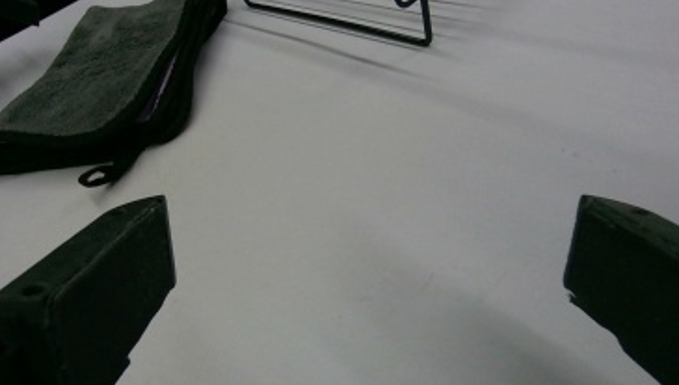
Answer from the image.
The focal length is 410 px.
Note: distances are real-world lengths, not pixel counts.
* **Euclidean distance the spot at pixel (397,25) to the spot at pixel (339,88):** 2.8 in
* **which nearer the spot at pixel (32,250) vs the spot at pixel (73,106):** the spot at pixel (32,250)
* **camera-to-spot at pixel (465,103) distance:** 8.1 in
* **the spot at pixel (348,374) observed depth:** 5.4 in
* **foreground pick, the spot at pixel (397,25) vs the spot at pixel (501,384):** the spot at pixel (501,384)
